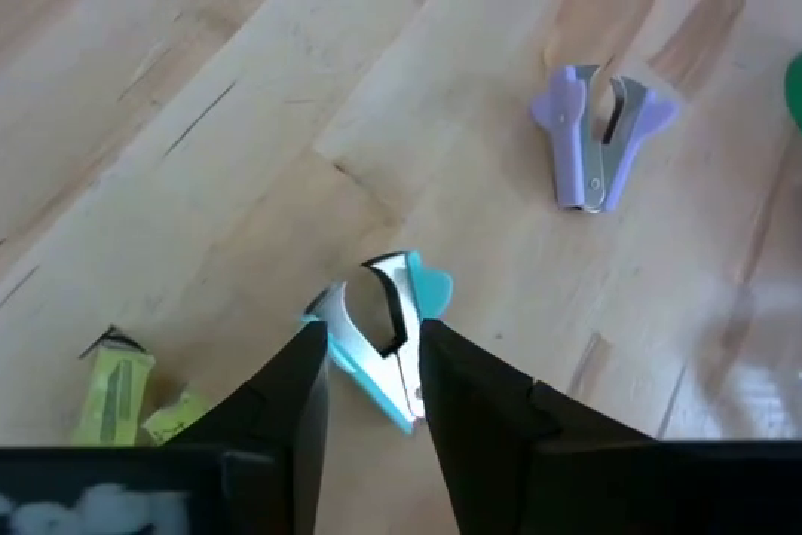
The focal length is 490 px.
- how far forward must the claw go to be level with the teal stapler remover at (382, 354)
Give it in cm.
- 4.3 cm
